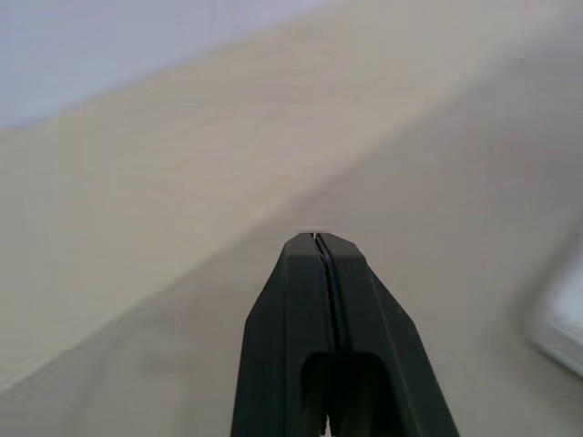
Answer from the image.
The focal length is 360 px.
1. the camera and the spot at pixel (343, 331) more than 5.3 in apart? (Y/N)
N
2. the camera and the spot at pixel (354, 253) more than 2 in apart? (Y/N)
Y
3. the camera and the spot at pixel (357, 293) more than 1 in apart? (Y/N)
Y
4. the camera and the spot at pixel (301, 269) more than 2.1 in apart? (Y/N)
Y
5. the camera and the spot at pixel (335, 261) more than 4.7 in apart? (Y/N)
N
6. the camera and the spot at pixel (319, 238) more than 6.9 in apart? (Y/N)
N
